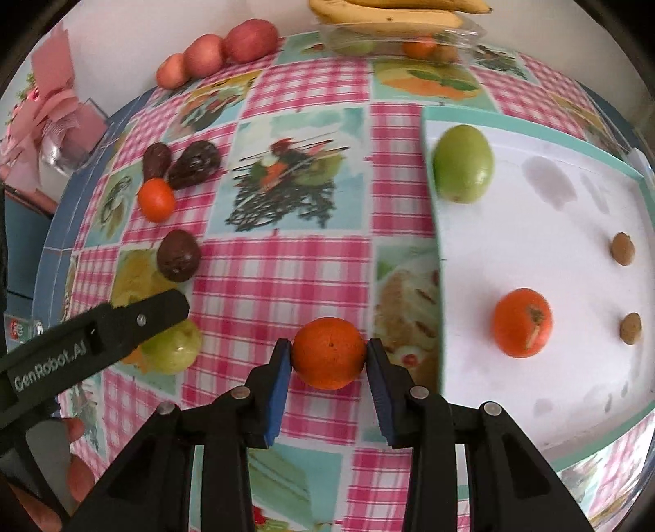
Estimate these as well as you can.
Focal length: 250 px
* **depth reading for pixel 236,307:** 152 millimeters
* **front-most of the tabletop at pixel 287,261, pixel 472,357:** pixel 472,357
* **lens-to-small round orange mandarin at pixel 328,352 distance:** 105 millimeters
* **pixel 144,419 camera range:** 144 millimeters
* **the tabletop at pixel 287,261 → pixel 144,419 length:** 179 millimeters
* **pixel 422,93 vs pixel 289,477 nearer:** pixel 289,477
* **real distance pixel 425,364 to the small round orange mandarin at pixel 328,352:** 58 millimeters
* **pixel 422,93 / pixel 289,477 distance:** 307 millimeters
